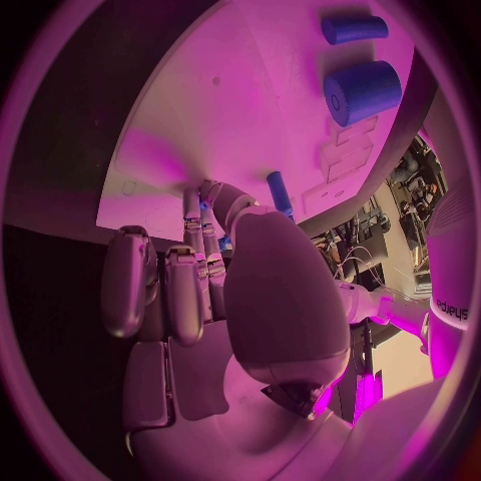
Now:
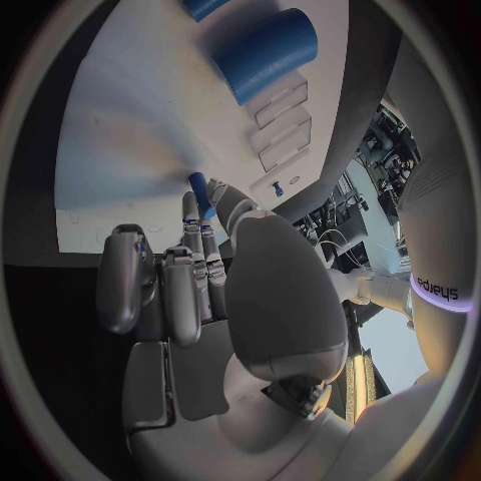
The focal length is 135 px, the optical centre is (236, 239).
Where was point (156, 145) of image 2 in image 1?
[250, 133]
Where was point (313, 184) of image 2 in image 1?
[349, 199]
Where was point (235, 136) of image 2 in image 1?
[312, 146]
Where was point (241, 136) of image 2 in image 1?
[316, 147]
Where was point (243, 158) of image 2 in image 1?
[309, 167]
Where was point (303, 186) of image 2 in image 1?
[341, 200]
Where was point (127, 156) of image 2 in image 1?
[218, 134]
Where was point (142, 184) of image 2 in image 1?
[219, 169]
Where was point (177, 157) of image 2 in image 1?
[262, 151]
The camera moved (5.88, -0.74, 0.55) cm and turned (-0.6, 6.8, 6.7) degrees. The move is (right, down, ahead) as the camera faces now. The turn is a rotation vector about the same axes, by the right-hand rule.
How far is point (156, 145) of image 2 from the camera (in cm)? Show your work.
Same point in image 1: (250, 133)
Lens distortion: too large to triangulate
Depth by eye ≈ 9.1 cm
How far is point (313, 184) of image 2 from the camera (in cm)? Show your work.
Same point in image 1: (349, 199)
Lens distortion: too large to triangulate
Depth by eye ≈ 33.7 cm
